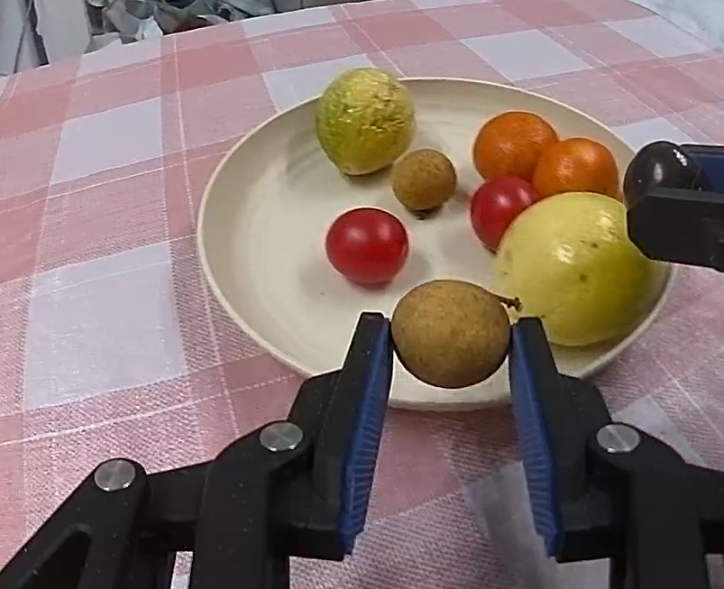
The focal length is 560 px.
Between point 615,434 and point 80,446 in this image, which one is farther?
point 80,446

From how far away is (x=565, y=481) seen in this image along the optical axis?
7.6cm

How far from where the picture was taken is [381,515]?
0.614 ft

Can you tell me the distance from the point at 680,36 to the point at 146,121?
1.691 ft

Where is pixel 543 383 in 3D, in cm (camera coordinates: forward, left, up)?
(9.7, -3.2, -1.7)

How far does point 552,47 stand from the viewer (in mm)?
436

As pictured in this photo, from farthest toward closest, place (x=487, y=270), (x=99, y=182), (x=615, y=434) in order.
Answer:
(x=99, y=182)
(x=487, y=270)
(x=615, y=434)

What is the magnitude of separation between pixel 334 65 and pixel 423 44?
0.275ft

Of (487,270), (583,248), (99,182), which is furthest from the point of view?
(99,182)

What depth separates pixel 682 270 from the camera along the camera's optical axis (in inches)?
9.88

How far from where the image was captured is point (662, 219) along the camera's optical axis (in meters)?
0.118

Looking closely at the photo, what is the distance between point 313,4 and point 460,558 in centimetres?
137.7

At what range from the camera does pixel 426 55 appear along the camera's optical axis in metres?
0.426

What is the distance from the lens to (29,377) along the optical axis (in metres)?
0.229

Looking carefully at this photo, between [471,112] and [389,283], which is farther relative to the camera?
[471,112]

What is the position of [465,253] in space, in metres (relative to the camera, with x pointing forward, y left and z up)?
(0.265, -0.050, 0.019)

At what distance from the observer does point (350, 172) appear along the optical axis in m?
0.295

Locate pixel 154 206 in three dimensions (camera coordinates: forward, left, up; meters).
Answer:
(0.309, 0.124, 0.047)

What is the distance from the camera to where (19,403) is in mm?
219

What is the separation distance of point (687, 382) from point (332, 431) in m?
0.184

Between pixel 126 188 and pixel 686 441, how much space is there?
1.078ft

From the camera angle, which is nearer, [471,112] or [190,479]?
[190,479]

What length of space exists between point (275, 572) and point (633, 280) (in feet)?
0.538
